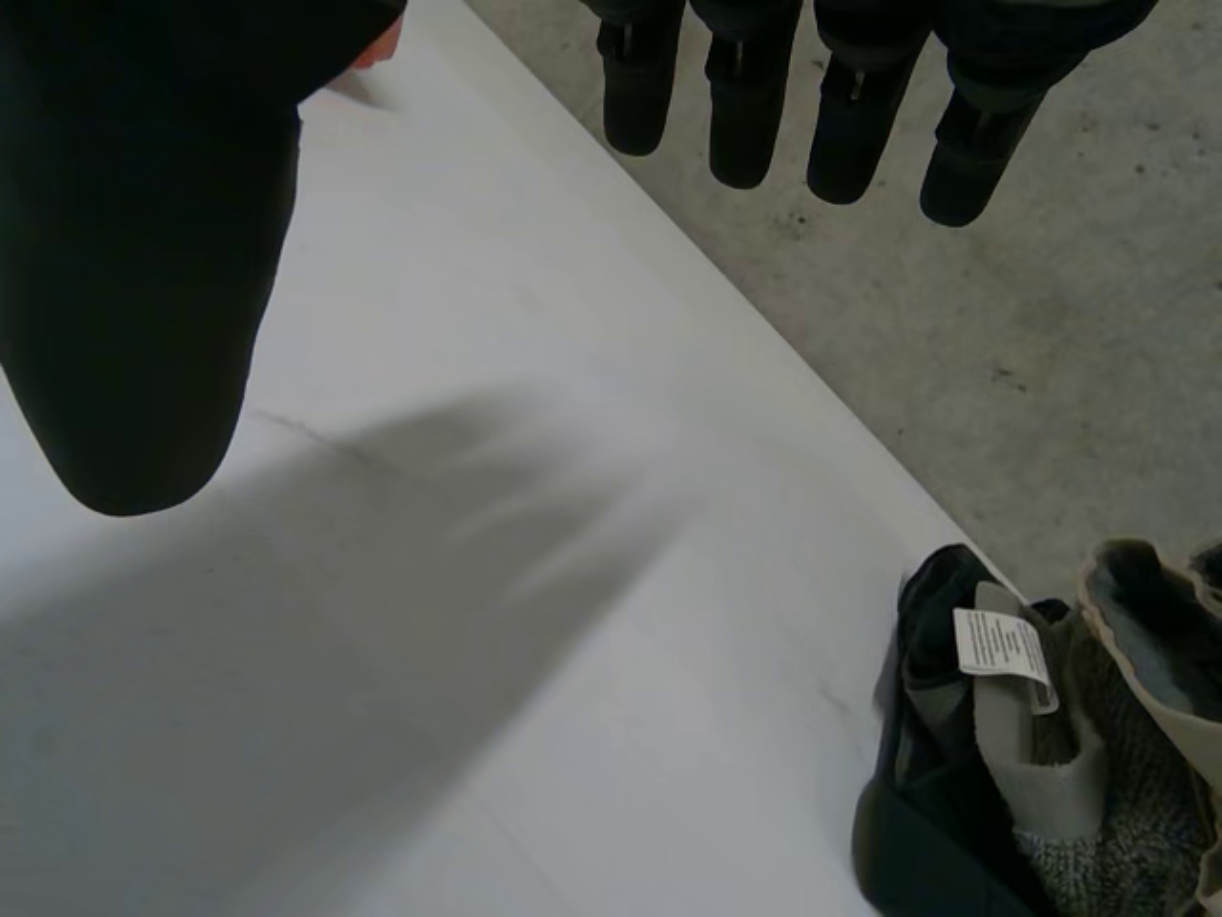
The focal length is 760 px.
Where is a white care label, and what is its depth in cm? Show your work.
Position in the image: (1003, 648)
Endpoints: (954, 625), (1049, 674)
Apparent span = sqrt((1049 - 954)**2 + (674 - 625)**2) = 107 px
Physical span ~ 3.8 cm
Depth = focal length * physical span / apparent span = 760 * 3.8 / 107 = 27.0 cm
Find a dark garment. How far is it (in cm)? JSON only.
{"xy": [915, 841], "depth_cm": 23.4}
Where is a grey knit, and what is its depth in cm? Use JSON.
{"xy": [1117, 805], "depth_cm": 21.6}
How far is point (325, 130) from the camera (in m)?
0.325
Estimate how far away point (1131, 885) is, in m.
0.203
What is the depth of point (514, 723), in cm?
18.8
